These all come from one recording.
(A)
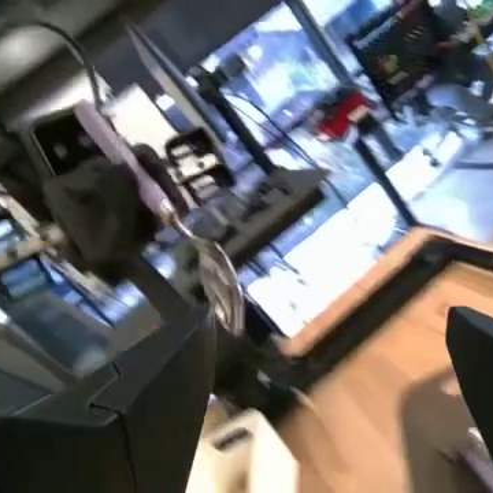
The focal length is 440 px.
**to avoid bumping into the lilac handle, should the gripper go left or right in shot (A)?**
Right.

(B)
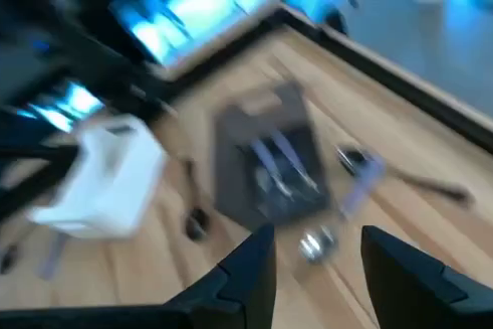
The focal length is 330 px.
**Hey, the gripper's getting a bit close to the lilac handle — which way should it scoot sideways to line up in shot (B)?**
Right.

